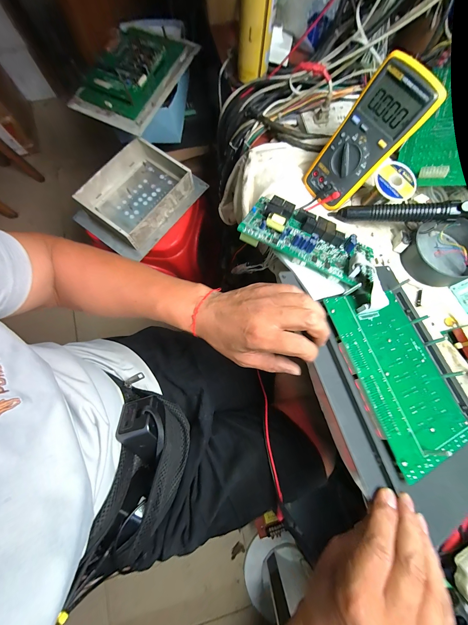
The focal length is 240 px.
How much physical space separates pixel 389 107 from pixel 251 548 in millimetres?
1235

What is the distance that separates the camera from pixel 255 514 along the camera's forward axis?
37.1 centimetres

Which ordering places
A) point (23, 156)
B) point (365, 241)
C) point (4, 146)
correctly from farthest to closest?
1. point (23, 156)
2. point (4, 146)
3. point (365, 241)

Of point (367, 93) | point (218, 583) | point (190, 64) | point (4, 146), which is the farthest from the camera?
point (4, 146)

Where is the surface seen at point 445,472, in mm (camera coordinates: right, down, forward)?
(252, 190, 281)

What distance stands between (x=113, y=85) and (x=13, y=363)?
2.280 feet

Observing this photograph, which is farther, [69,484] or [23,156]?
[23,156]

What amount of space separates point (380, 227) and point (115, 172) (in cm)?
63.0

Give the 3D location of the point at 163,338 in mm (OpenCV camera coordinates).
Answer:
(-141, 53, 472)

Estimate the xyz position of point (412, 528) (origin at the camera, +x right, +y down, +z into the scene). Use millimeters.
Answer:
(151, 183, 199)

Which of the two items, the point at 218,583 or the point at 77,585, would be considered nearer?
the point at 77,585

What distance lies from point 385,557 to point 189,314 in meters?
0.270

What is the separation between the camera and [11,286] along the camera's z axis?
227 millimetres

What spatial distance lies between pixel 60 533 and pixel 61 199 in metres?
1.464

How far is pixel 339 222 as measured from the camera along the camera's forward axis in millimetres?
396

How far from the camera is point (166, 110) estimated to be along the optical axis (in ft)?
1.906

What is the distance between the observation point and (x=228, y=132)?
1.665 ft

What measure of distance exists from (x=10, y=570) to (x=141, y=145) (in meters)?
0.767

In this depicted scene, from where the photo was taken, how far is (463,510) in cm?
25.3

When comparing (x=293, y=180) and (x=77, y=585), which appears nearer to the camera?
(x=77, y=585)

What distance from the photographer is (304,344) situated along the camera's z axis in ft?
0.742

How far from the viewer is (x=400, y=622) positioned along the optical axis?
167 mm

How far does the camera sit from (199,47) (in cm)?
59.6
